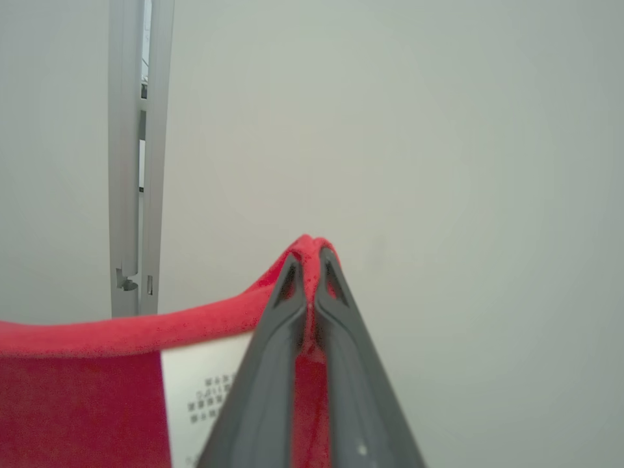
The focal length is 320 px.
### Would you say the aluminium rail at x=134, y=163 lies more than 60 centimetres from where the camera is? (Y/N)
N

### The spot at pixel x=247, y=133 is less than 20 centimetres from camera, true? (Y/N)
N

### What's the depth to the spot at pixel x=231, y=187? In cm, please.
46.5 centimetres

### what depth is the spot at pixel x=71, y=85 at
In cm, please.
42.0 centimetres

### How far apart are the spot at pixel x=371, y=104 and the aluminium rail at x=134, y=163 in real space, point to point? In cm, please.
34.5 centimetres

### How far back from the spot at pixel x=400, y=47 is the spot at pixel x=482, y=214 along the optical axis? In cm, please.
6.5 centimetres

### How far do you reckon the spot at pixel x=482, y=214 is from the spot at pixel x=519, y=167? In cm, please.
8.0 centimetres

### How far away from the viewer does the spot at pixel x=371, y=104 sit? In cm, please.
43.1 centimetres

